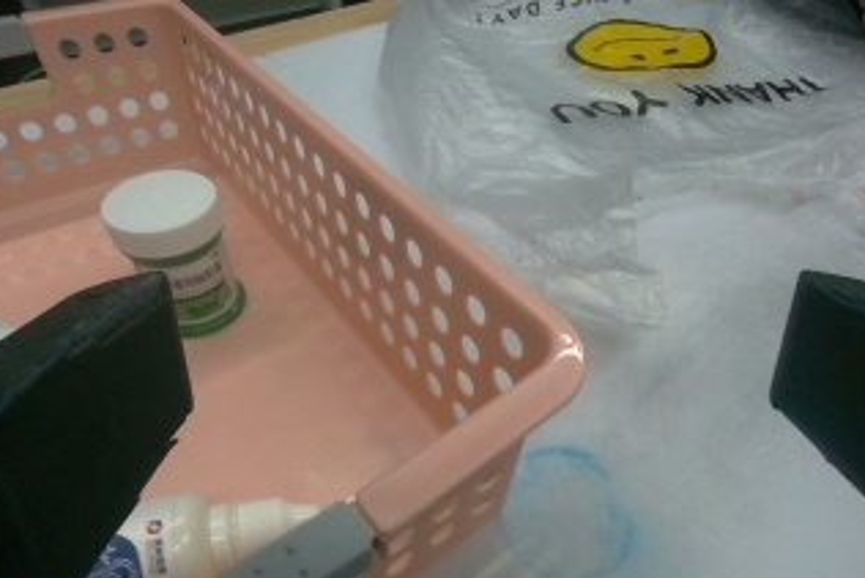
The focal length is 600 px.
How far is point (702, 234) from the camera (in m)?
0.30
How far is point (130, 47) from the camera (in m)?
0.28
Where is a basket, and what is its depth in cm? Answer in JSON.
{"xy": [392, 362], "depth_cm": 22.7}
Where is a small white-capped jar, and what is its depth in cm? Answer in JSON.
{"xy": [162, 220], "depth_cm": 20.9}
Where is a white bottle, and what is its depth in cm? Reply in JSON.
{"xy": [184, 538], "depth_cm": 15.9}
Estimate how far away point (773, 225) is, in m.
0.31
